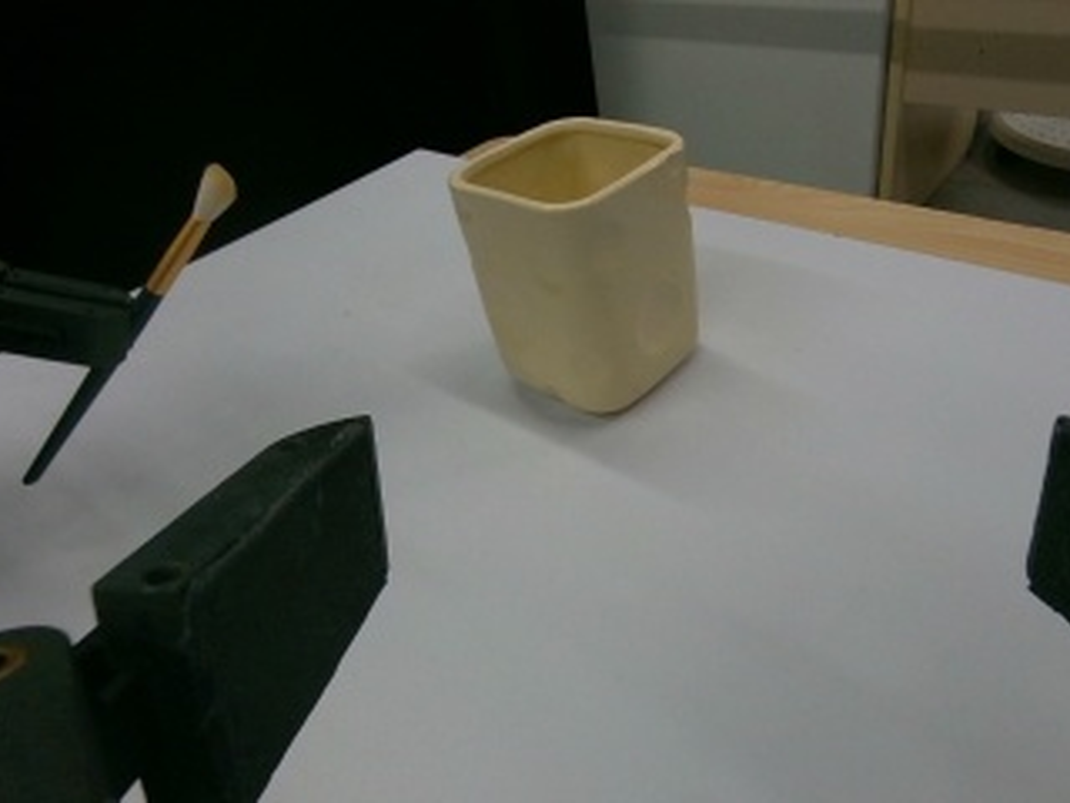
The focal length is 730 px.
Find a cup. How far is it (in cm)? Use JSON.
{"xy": [613, 202], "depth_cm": 27.6}
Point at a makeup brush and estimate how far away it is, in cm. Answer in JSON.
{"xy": [215, 195], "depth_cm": 26.5}
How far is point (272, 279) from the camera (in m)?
0.493
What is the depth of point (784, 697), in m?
0.227
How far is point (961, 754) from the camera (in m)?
0.208
